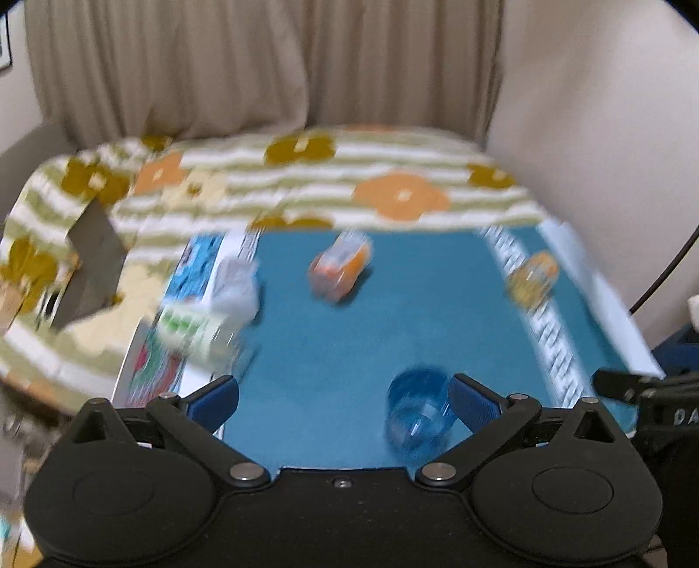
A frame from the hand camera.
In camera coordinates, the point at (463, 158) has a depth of one hundred twelve centimetres.
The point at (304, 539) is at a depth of four centimetres.
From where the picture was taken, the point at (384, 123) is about one hundred thirty-eight centimetres away.
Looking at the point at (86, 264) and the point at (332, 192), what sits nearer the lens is the point at (86, 264).
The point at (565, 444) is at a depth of six centimetres.
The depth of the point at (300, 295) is forty-three centimetres.
